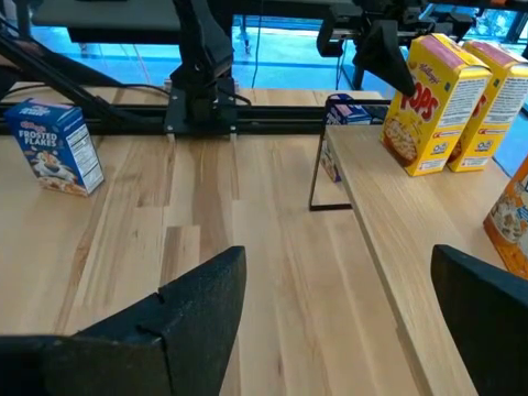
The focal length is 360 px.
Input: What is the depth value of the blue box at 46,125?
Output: About 17 in.
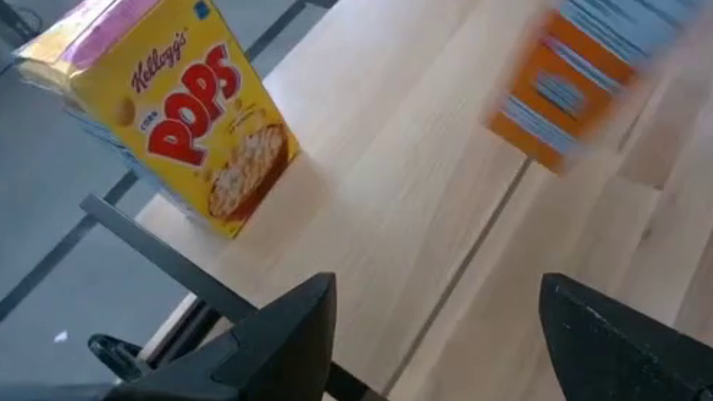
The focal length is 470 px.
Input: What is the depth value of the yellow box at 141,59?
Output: About 7 in.
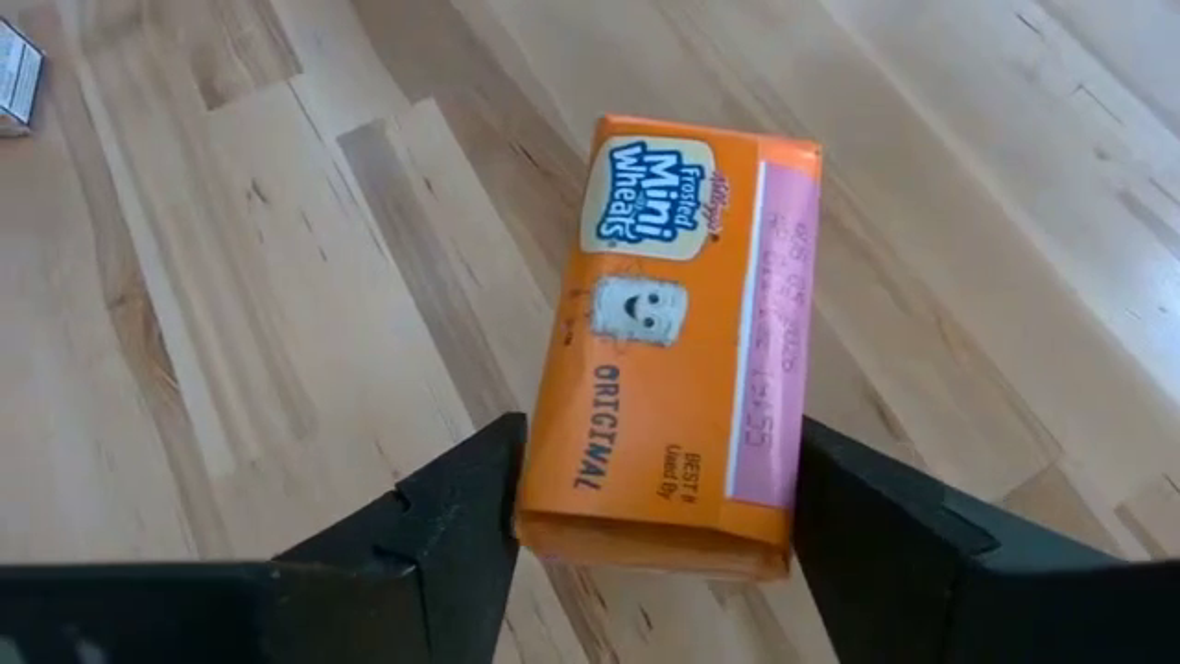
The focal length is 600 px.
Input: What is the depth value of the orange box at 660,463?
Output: About 3 in.
